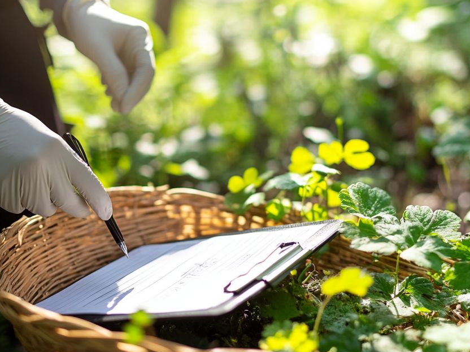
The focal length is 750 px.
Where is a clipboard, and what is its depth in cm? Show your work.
Pixel: (191, 274)
Opposite edges: (37, 305), (337, 232)
Span in pixels = √((337 - 37)² + (305 - 232)²) = 309 px
Actual span ≈ 27.7 cm
Depth = focal length · actual span / span in pixels = 750 · 27.7 / 309 = 67.2 cm
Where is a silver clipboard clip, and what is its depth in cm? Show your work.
Pixel: (248, 278)
Opposite edges: (223, 291), (296, 241)
Span in pixels = √((296 - 223)² + (291 - 241)²) = 88 px
Actual span ≈ 7.1 cm
Depth = focal length · actual span / span in pixels = 750 · 7.1 / 88 = 60.5 cm
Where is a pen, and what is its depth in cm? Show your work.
Pixel: (109, 221)
Opposite edges: (69, 132), (127, 256)
Span in pixels = √((127 - 69)² + (256 - 132)²) = 137 px
Actual span ≈ 13.7 cm
Depth = focal length · actual span / span in pixels = 750 · 13.7 / 137 = 75.0 cm
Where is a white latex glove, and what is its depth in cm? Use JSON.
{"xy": [22, 161], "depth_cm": 67.9}
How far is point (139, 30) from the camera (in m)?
0.954
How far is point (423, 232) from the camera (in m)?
0.642
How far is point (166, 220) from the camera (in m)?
0.867
